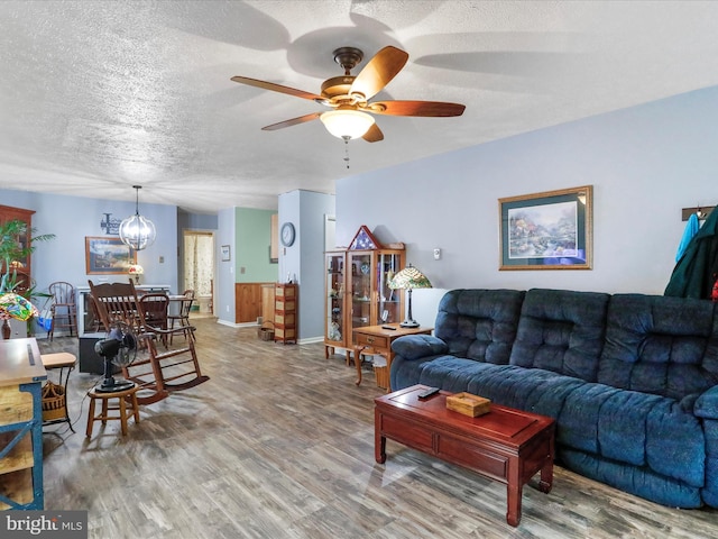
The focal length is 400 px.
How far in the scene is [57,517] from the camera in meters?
1.93

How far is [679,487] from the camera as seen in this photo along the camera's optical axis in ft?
6.71

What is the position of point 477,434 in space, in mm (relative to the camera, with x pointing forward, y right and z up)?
(2049, 611, -848)

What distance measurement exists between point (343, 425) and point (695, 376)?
236 cm

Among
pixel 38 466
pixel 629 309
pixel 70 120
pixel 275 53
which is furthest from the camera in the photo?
pixel 70 120

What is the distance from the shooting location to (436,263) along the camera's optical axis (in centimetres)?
450

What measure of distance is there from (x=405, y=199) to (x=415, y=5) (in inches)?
119

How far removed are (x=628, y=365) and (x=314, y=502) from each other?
86.7 inches

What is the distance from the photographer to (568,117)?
3.34 meters

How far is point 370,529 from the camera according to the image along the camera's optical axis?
1.92 meters

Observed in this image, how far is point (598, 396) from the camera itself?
7.80 ft

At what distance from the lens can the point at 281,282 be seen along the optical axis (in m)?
6.92

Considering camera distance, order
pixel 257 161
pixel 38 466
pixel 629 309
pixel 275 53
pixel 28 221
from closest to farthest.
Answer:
pixel 38 466, pixel 275 53, pixel 629 309, pixel 257 161, pixel 28 221

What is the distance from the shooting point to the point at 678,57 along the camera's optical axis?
92.9 inches

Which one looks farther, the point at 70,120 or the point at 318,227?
the point at 318,227

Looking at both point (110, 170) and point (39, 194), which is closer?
point (110, 170)

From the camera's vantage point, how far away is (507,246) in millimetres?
3861

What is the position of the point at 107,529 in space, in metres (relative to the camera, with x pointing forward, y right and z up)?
(1.91, -1.21, -1.25)

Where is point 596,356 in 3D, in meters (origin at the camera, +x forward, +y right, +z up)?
(2.82, 1.68, -0.62)

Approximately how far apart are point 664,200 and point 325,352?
4097mm

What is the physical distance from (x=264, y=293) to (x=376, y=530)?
5.44 meters

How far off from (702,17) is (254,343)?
20.4ft
